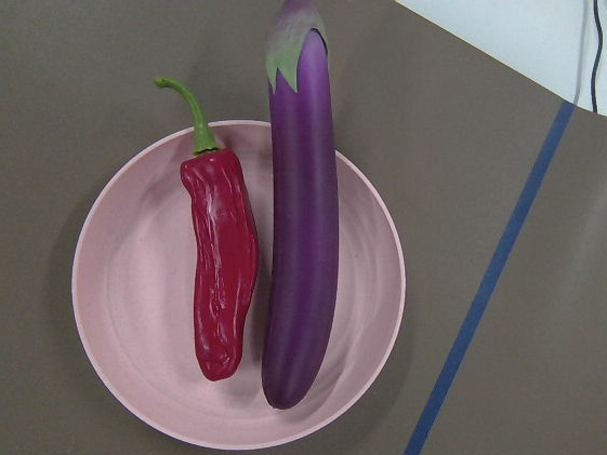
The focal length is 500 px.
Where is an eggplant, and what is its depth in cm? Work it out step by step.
Location: (304, 175)
Edges: (274, 204), (338, 204)
Size in the image = 338 - 274 = 64 px
Actual size ≈ 3.6 cm
Depth = focal length * actual size / size in the image = 500 * 3.6 / 64 = 28.1 cm
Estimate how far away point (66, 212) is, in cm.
32.2
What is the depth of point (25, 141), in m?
0.32
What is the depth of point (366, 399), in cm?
33.3
